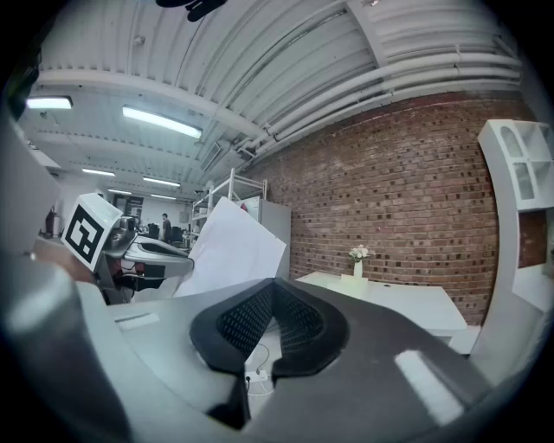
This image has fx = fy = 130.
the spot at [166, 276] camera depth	0.16 m
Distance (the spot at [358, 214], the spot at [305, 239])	0.68 m
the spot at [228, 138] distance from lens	2.27 m
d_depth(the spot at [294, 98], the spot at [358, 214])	0.26 m
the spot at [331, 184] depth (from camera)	1.38 m
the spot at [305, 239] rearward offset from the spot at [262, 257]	1.30 m
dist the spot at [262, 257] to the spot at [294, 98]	2.06 m
